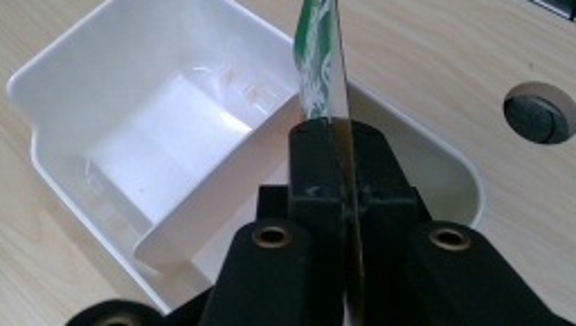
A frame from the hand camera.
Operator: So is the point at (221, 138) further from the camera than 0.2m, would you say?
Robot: yes
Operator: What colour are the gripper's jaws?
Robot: The gripper's jaws are black.
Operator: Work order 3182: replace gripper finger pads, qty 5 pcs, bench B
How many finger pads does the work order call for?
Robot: The work order calls for 5 pcs.
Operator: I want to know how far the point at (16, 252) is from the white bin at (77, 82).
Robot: 0.120m
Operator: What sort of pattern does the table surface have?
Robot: Light wood grain
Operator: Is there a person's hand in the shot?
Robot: No, no hand visible.
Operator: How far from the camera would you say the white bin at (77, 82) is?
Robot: 0.296m
